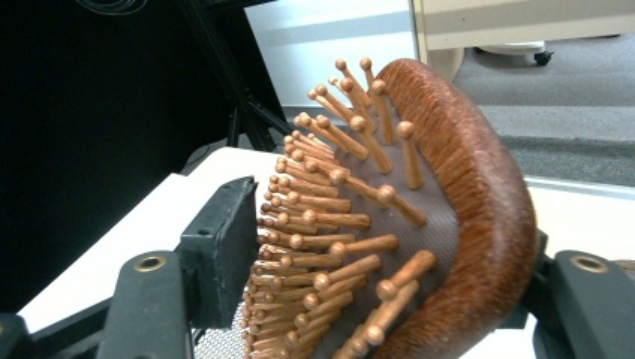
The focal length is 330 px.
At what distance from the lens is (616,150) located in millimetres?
1048

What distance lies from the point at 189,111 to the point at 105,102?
34.4cm

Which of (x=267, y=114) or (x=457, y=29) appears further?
(x=267, y=114)

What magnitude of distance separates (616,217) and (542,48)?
60.22 inches

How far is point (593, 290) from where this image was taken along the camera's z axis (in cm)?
6.3

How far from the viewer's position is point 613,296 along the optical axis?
0.203ft

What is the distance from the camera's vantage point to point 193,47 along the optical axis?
4.510 feet

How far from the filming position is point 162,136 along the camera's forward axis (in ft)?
4.525

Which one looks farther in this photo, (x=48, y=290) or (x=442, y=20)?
(x=442, y=20)

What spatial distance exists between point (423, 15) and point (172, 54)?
3.231 ft

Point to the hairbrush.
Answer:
[418, 225]

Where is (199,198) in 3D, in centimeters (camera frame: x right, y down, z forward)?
(-16.0, 2.6, 44.7)

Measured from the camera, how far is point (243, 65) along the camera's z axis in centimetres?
136.9

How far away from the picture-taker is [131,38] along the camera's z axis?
3.927 ft

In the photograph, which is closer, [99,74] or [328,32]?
[99,74]

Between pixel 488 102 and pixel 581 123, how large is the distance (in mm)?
348

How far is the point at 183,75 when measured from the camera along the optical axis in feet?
4.537

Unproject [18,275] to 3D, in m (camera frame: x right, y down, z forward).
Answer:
(-0.953, 0.310, 1.035)
